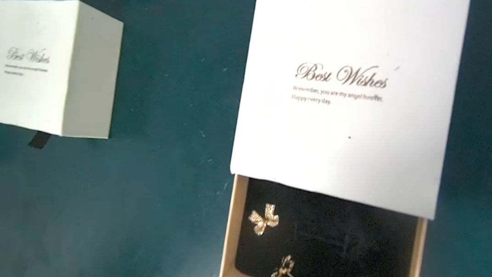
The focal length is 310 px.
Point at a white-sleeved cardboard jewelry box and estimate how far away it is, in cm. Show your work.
Pixel: (356, 47)
Opposite edges: (236, 130), (442, 164)
Apparent size = sqrt((442 - 236)^2 + (164 - 130)^2) = 209 px
Real size: about 9.2 cm
Distance from the camera = focal length * real size / apparent size = 310 * 9.2 / 209 = 13.6 cm
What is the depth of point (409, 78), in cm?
13.1
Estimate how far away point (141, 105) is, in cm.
22.2
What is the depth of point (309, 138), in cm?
14.4
